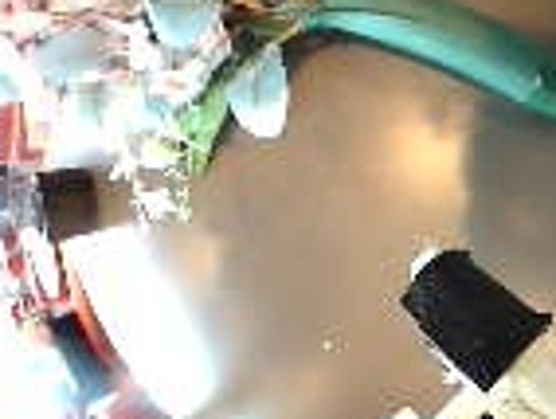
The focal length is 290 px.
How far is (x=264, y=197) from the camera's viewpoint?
0.818 feet

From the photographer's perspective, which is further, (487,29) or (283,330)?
(283,330)

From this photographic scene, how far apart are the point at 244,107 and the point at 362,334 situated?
0.639ft

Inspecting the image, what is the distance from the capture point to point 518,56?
0.346 feet

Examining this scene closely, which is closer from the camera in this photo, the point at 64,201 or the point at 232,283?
the point at 232,283

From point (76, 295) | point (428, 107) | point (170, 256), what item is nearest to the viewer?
point (428, 107)

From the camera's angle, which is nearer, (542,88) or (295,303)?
(542,88)

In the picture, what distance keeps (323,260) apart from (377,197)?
0.218ft

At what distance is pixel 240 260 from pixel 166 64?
0.589ft

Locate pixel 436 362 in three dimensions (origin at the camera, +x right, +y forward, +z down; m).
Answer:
(0.114, 0.180, 0.112)

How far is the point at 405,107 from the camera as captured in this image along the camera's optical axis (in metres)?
0.17

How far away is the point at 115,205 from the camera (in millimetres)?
406

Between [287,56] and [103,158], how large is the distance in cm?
33.4

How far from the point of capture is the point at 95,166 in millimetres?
428

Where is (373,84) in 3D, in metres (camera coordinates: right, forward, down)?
(0.063, 0.182, -0.085)

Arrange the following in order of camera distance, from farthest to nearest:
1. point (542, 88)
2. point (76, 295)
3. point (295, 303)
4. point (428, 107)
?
point (76, 295) > point (295, 303) > point (428, 107) > point (542, 88)

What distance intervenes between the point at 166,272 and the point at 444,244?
31.2cm

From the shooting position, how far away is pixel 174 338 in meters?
0.38

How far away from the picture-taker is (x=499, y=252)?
149 millimetres

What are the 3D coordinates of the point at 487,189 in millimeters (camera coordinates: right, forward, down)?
(124, 150, -13)

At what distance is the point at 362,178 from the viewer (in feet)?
0.65

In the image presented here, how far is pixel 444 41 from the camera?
0.12 m

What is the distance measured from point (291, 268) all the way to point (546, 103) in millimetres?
211
